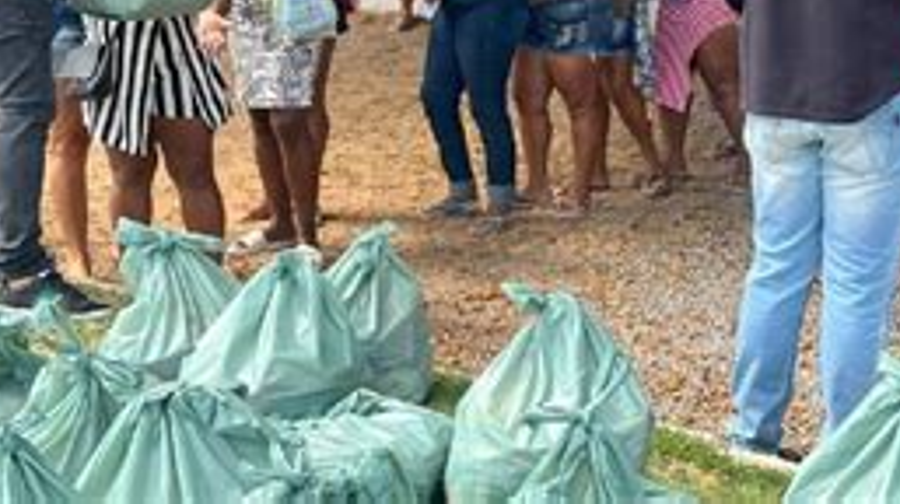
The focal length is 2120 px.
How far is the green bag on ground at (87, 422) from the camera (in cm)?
408.2
